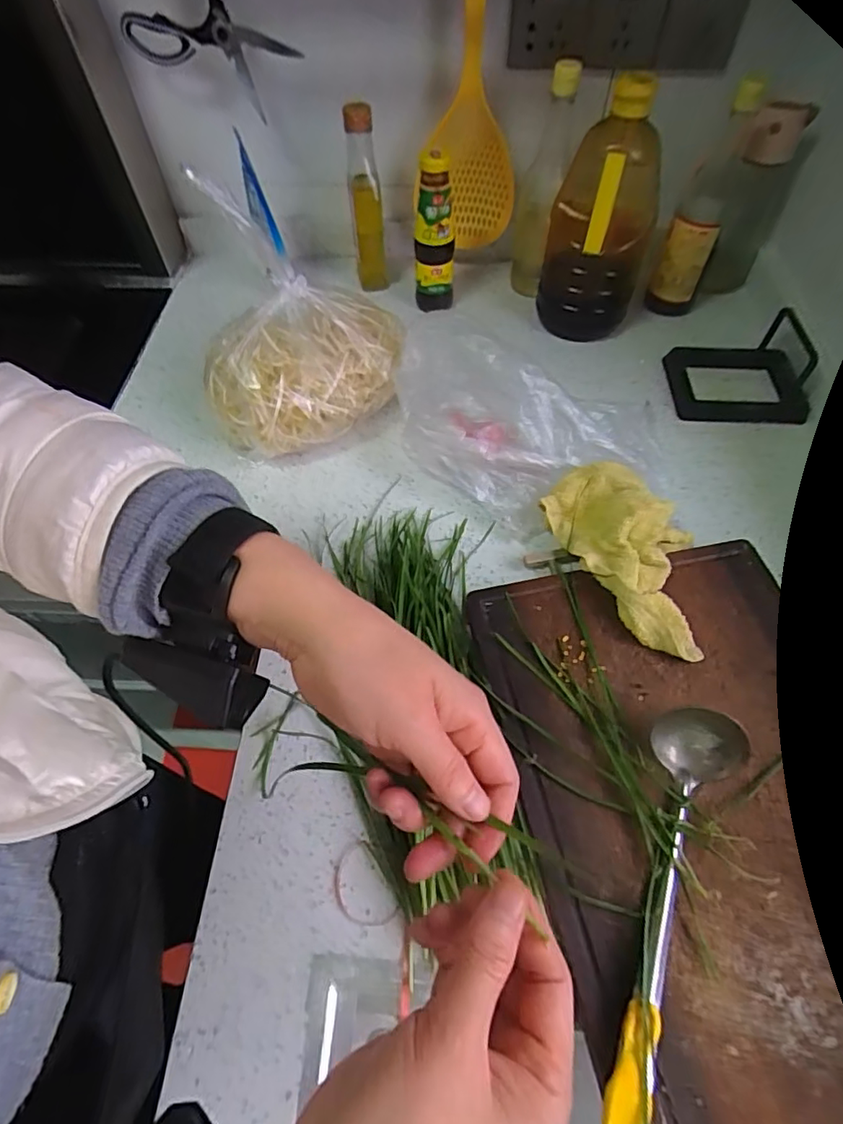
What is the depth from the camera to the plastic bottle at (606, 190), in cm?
69.3
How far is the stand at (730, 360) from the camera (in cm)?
69.6
